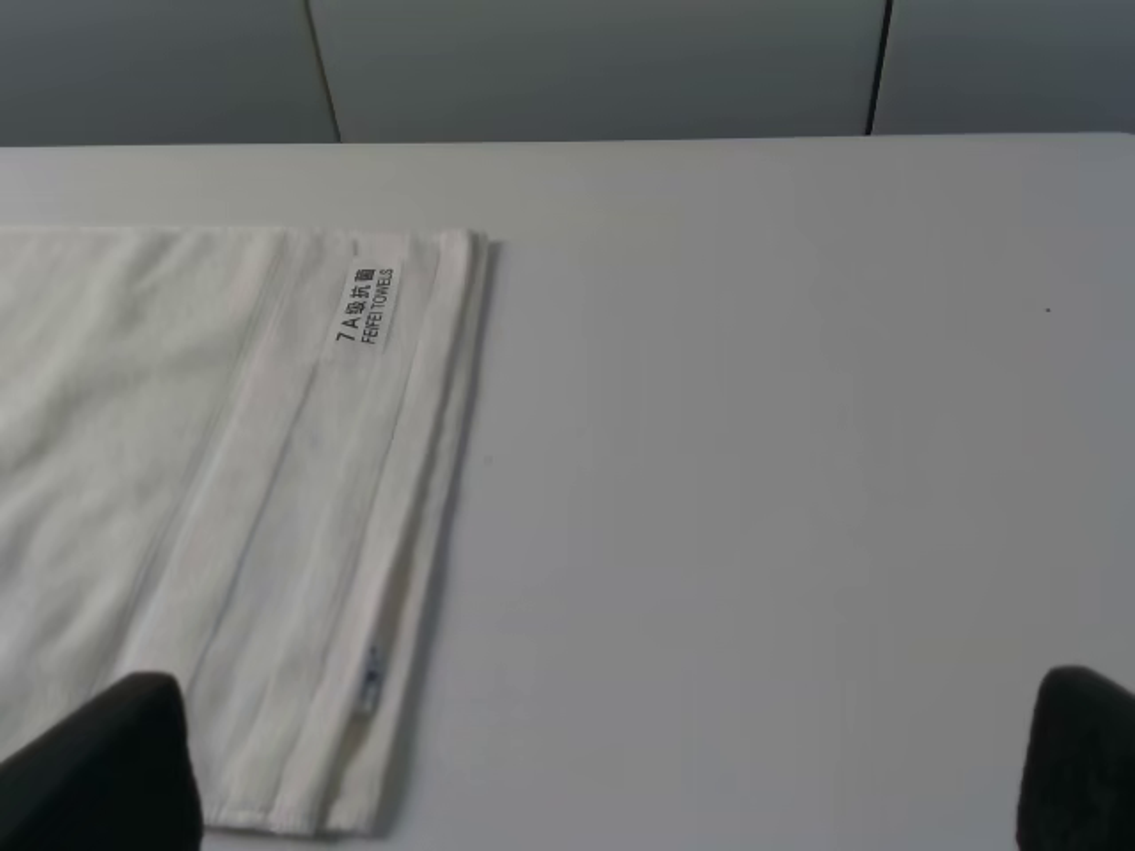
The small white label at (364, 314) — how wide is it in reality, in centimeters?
2.9 cm
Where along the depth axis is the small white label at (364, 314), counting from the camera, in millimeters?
552 mm
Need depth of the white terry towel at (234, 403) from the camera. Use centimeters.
51.5 cm
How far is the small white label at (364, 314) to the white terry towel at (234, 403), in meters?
0.080 m
